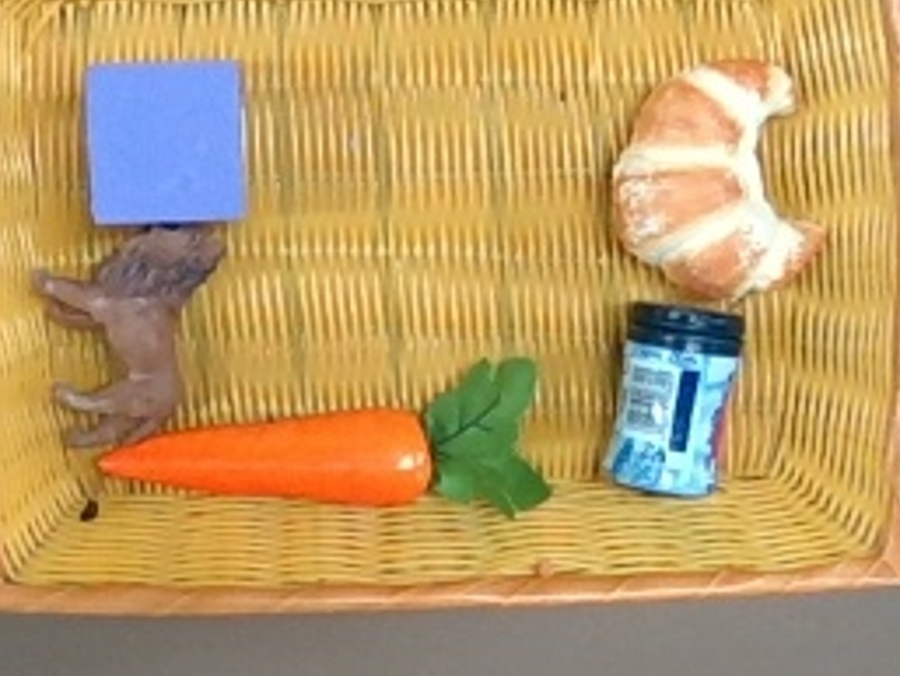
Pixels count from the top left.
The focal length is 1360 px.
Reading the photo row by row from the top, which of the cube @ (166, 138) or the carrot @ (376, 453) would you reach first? the cube
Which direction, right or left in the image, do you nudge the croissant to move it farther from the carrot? right
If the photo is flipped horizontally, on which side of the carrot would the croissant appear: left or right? left
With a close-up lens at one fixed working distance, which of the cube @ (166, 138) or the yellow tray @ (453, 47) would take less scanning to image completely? the cube
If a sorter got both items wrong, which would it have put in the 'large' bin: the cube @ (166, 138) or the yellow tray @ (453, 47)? the cube
